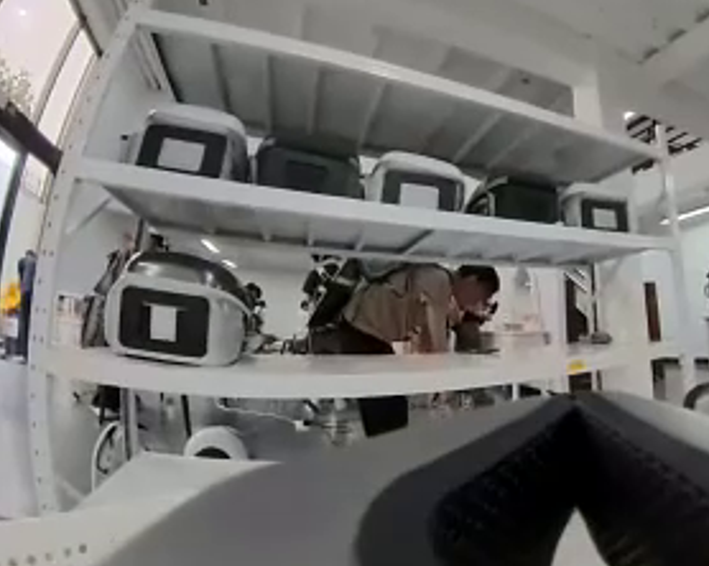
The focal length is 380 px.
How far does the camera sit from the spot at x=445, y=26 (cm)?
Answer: 174.0
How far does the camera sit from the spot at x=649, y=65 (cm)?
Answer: 173.9
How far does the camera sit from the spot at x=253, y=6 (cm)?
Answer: 401.2
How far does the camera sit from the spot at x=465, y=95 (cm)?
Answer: 110.4
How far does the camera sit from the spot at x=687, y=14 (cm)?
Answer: 126.8
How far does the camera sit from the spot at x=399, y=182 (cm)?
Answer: 117.9
